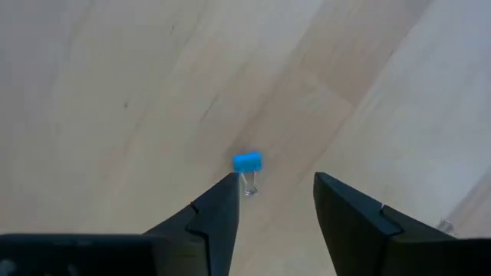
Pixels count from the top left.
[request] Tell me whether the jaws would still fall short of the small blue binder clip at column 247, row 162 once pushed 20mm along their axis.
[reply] yes
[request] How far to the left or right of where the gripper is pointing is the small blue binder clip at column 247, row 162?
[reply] left by 10mm
